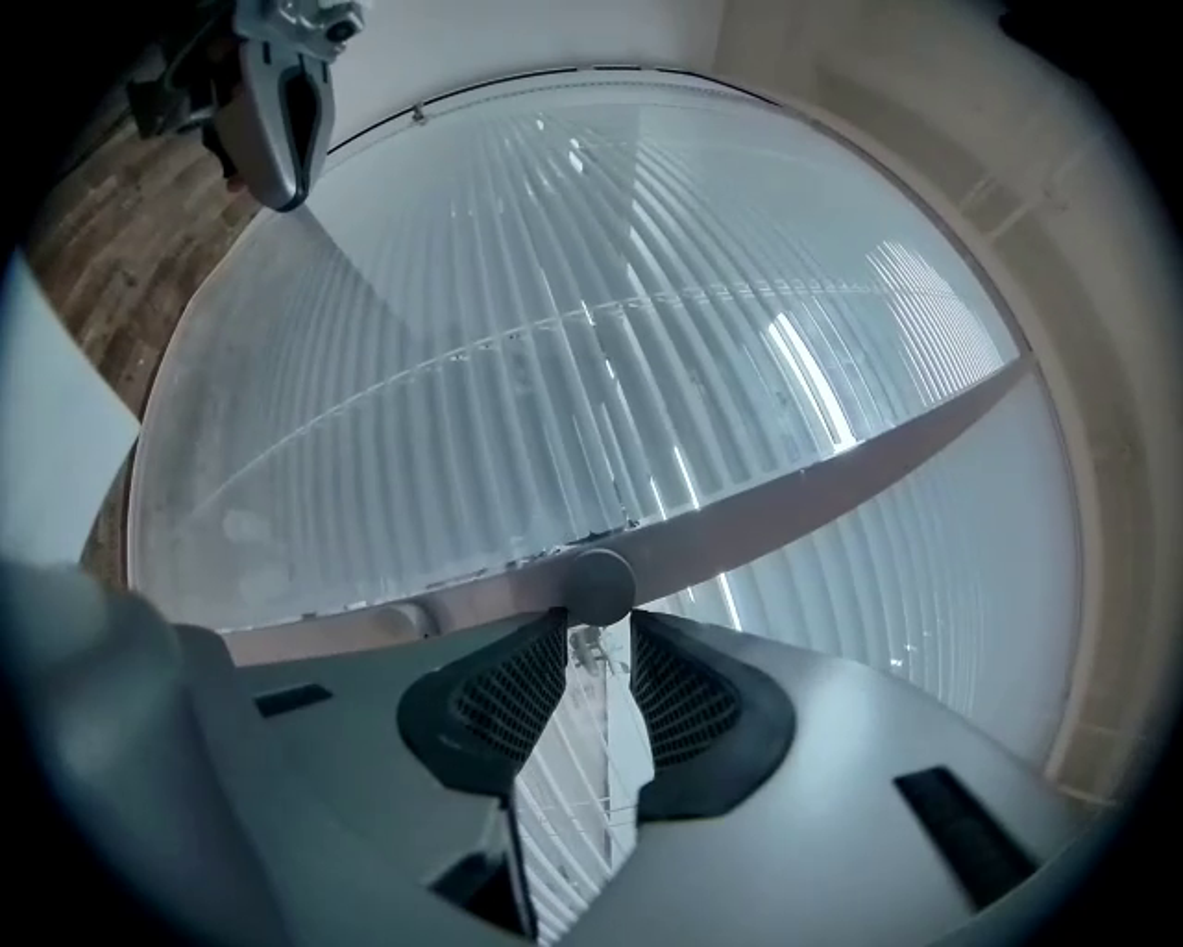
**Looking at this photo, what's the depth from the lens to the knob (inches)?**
4 inches

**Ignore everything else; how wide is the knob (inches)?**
1 inch

